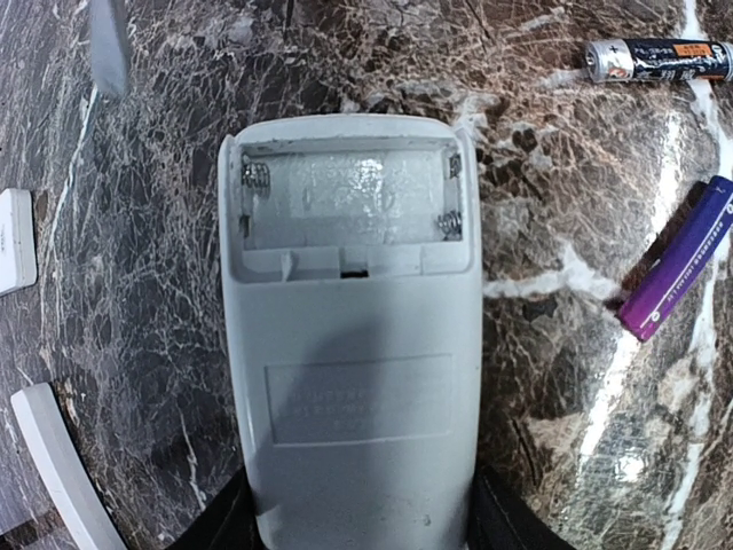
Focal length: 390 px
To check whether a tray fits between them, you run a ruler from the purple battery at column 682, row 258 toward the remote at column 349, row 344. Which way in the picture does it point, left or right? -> left
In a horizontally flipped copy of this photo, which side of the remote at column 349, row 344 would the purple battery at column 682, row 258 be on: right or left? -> left
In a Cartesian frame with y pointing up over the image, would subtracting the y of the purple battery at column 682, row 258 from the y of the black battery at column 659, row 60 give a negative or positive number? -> positive
